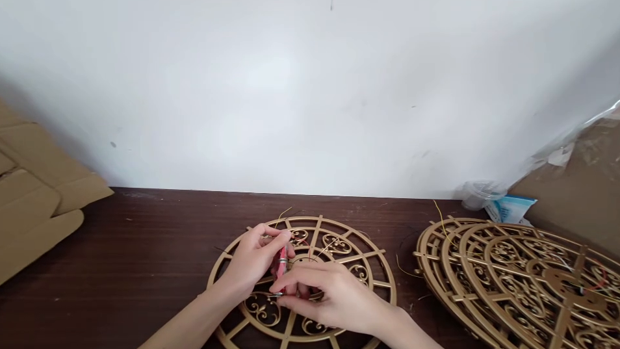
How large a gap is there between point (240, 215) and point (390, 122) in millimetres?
360

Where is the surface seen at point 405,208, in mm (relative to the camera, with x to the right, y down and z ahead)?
(224, 106, 468)

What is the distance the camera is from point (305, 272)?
21.4 centimetres

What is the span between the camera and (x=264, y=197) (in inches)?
18.52

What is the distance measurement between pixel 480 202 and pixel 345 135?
399mm

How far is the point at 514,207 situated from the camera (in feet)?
1.419

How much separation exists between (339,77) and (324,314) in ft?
1.302

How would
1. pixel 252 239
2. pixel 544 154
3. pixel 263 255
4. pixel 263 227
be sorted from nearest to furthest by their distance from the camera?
pixel 263 255, pixel 252 239, pixel 263 227, pixel 544 154

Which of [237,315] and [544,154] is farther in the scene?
[544,154]

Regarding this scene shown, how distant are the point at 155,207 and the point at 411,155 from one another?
529 millimetres

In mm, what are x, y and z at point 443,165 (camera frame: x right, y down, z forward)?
(285, -25, 432)

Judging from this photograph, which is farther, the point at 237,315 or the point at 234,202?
the point at 234,202

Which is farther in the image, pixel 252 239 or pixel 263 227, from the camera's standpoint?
pixel 263 227

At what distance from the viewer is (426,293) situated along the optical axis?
287 millimetres

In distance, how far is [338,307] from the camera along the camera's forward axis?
193 millimetres

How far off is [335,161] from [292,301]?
300 mm

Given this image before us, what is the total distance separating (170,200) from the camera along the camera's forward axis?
44.5 cm

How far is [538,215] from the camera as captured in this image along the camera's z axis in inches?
17.01

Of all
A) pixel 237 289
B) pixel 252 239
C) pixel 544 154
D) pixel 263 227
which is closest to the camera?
pixel 237 289

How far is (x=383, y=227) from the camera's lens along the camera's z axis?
0.405 meters

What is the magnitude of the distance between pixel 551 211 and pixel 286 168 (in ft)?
1.872

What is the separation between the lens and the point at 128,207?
417 millimetres

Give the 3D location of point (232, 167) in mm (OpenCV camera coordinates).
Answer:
(-158, -17, 429)
